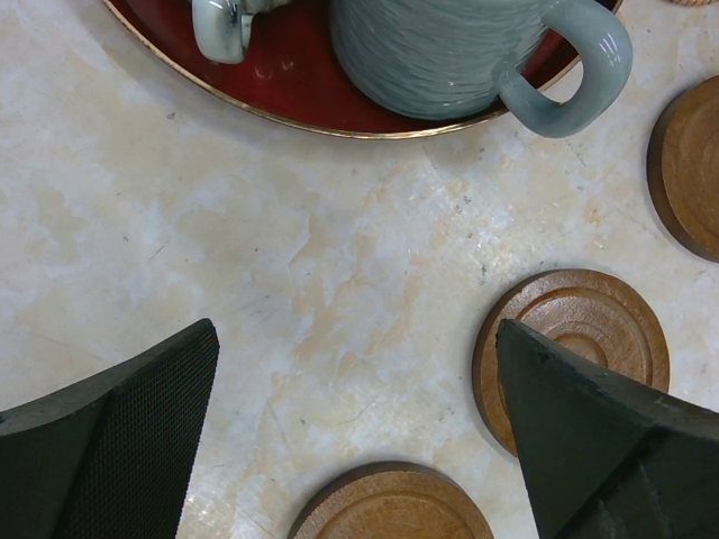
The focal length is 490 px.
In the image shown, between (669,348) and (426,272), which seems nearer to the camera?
(426,272)

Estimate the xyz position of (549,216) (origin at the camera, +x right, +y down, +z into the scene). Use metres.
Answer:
(0.104, -0.029, 0.266)

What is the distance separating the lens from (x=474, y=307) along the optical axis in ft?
0.846

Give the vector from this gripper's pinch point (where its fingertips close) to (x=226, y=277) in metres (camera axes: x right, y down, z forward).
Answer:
(-0.064, -0.015, 0.089)

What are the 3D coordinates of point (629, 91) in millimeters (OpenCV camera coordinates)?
(155, -102, 277)

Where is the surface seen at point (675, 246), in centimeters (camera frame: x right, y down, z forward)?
(18.2, -1.3, 27.8)

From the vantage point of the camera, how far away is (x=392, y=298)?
0.824 feet

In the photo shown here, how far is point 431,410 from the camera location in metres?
0.253

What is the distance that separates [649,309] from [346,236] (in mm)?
169

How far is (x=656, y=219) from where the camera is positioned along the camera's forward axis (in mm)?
277

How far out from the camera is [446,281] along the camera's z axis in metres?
0.256

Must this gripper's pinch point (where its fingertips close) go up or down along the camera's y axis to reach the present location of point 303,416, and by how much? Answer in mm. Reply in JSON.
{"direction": "down", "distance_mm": 54}

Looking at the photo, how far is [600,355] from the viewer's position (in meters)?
0.261

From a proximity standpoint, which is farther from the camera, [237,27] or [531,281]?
[531,281]

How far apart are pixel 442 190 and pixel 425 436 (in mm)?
129

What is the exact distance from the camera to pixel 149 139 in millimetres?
235

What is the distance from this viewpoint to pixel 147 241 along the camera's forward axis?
0.233 meters

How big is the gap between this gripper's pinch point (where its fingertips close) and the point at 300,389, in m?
0.106

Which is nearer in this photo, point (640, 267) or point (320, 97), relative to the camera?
point (320, 97)

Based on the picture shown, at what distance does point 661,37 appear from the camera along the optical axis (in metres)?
0.281

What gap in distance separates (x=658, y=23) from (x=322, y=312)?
257 millimetres

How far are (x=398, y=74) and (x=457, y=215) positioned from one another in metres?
0.082

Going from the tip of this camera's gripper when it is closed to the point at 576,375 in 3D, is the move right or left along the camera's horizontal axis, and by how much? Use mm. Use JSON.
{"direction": "right", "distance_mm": 45}

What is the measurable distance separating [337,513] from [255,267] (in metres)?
0.125

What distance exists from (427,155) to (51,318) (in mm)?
201

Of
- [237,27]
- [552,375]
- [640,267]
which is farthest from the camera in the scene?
[640,267]

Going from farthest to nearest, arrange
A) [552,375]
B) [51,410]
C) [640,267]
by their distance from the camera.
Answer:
[640,267]
[552,375]
[51,410]
